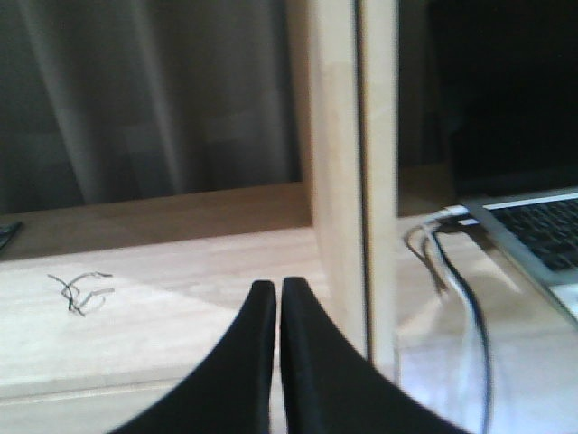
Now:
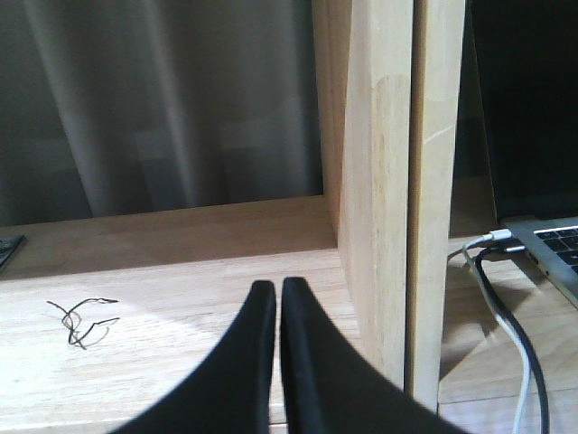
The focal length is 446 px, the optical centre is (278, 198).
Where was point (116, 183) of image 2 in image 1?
[107, 175]
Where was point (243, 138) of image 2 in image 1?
[227, 130]
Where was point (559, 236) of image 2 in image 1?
[507, 211]
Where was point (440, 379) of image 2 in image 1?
[396, 329]
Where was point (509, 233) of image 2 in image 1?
[462, 209]
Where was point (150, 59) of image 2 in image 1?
[138, 56]
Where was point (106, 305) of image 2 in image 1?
[101, 278]
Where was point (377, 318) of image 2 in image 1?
[337, 272]
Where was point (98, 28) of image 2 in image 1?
[89, 28]
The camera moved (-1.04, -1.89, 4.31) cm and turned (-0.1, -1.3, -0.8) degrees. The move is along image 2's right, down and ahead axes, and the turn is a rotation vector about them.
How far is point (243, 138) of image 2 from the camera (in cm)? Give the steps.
In image 1: (227, 130)
Lens distortion: small
Corrected for the turn = (227, 130) rotated by (0.1, 1.3, 0.8) degrees = (238, 129)
Parallax in y = 129 - 138 = -9 px, too small to triangulate
Depth ~ 62.2 cm
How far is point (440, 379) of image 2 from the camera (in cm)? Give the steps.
In image 1: (396, 329)
Lens distortion: small
Corrected for the turn = (396, 329) rotated by (0.1, 1.3, 0.8) degrees = (405, 331)
Parallax in y = 331 - 379 = -48 px
Pixels from centre = 331 - 198 = 133 px
Depth = (focal length * move down - pixels from centre * move ahead) / parallax = (446 * (-1.89) - 133 * 4.31) / (-48) = (-842.94 - 573.23) / (-48) = -1416.17 / (-48) = 29.5 cm
